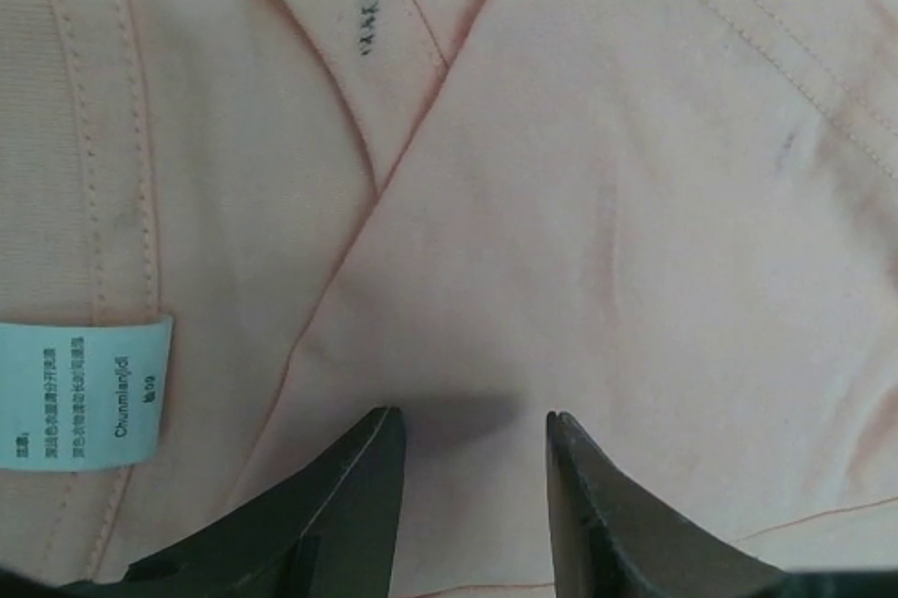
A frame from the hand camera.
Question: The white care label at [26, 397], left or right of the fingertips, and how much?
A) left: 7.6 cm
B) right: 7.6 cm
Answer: A)

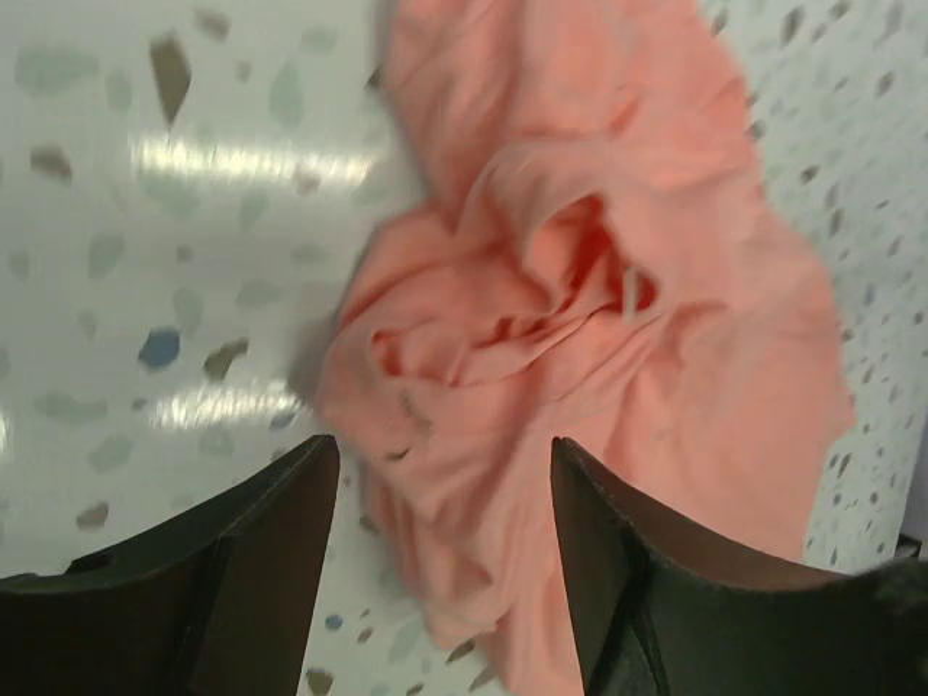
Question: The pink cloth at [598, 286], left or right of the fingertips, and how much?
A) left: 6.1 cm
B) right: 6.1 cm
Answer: B)

